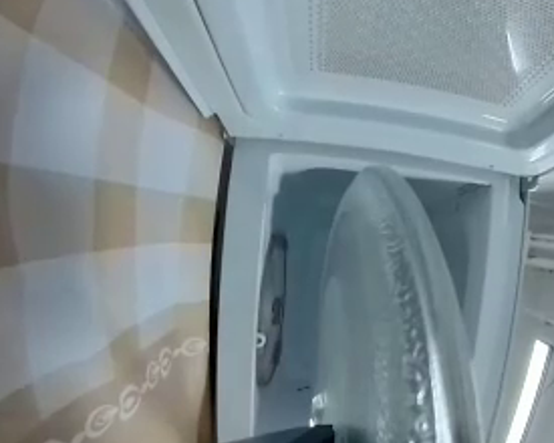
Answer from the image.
point (524,317) observed depth (cm) = 276.6
point (65,208) observed depth (cm) = 10.5
point (413,9) observed depth (cm) = 10.3
point (518,174) observed depth (cm) = 18.4
point (295,83) observed depth (cm) = 16.7
point (131,139) observed depth (cm) = 14.0
direct distance point (65,208)–point (524,317) (cm) = 417.4
